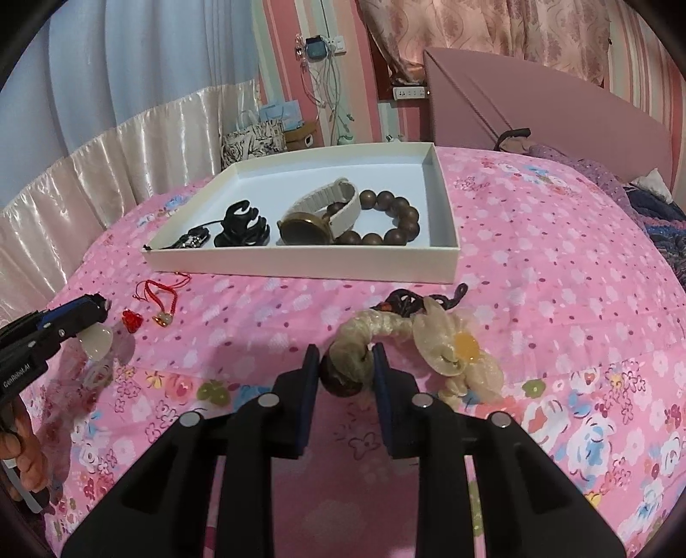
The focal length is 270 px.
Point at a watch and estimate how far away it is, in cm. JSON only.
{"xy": [301, 225], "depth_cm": 20.4}
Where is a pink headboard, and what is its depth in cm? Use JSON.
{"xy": [467, 89], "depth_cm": 80.2}
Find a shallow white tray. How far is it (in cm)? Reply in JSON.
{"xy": [406, 169], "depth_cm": 33.1}
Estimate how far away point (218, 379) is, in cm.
15.1
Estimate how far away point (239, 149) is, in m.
0.81
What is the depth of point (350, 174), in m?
0.34
